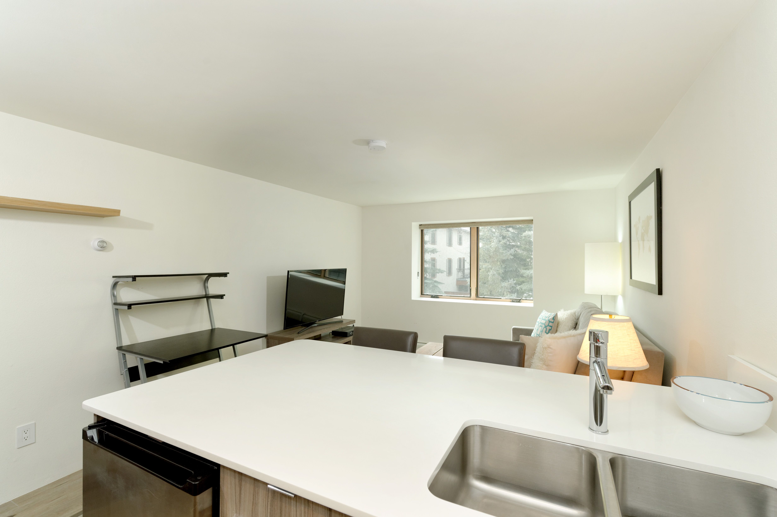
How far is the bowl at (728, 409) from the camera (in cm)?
95.5
